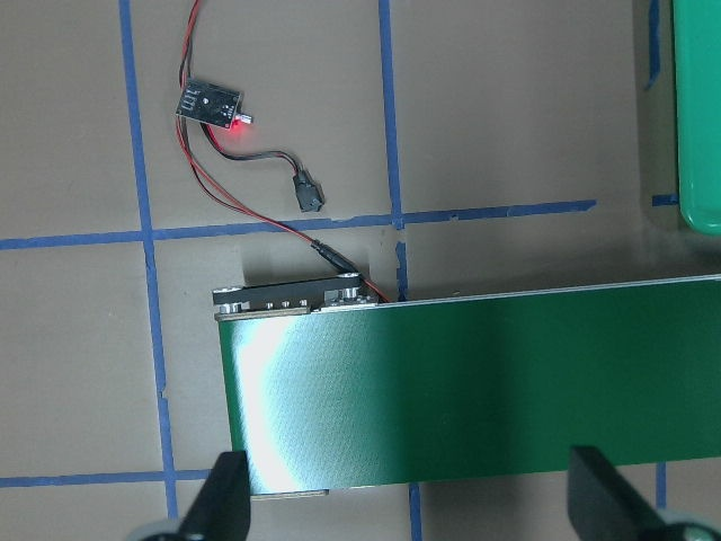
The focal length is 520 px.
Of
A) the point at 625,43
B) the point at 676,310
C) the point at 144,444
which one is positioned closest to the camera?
the point at 676,310

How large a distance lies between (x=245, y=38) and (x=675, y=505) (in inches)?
23.89

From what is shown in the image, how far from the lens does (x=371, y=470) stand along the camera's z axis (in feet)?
1.431

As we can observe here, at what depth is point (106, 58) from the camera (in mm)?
487

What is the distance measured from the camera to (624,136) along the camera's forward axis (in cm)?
48.2

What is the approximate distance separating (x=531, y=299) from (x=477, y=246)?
8.8 centimetres

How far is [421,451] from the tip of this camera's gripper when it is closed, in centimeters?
29.1

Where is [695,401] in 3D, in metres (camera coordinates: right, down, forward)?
(0.272, 0.106, 0.427)

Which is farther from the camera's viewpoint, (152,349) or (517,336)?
(152,349)

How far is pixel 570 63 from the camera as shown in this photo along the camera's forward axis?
0.478 m

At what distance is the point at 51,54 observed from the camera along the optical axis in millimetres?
488

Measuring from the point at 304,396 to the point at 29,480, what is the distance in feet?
1.045

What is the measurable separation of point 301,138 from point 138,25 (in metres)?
0.183

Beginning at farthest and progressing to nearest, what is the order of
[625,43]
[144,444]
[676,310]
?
[144,444]
[625,43]
[676,310]

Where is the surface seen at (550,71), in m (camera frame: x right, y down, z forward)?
(0.171, -0.184, 0.479)

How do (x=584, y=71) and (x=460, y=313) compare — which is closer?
(x=460, y=313)

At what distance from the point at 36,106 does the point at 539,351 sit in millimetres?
508

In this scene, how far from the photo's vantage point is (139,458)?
51.8 cm

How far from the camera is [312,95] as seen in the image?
48.5cm

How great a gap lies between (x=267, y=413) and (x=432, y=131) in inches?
11.46

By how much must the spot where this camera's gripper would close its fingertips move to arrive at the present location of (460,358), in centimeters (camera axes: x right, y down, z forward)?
(6.7, 1.3, 26.9)

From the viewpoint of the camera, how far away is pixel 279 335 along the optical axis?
16.97 inches

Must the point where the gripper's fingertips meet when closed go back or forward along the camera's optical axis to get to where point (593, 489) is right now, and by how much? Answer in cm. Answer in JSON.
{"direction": "back", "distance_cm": 3.2}

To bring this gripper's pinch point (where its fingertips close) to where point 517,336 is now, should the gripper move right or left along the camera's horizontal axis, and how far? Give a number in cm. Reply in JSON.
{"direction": "right", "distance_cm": 11.3}

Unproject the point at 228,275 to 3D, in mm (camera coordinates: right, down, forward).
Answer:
(-130, 3, 501)

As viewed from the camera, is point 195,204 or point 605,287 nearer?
point 605,287

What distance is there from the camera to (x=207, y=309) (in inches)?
19.84
